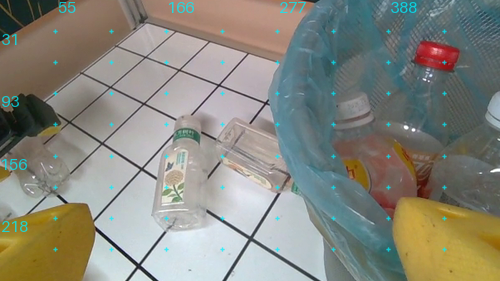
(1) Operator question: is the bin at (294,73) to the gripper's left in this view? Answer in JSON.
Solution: {"value": false}
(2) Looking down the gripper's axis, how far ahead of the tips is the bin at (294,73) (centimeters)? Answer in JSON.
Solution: {"value_cm": 9.5}
